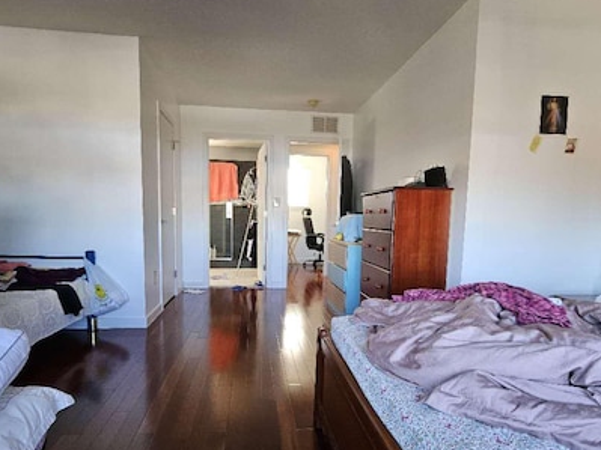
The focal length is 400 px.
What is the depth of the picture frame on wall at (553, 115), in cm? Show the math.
Opposite edges: (553, 95), (553, 135)
True size ≈ 26.8 cm
Apparent size = 135 − 95 = 40 px
Distance from the camera = focal length × true size ÷ apparent size = 400 × 26.8 ÷ 40 = 268.0 cm
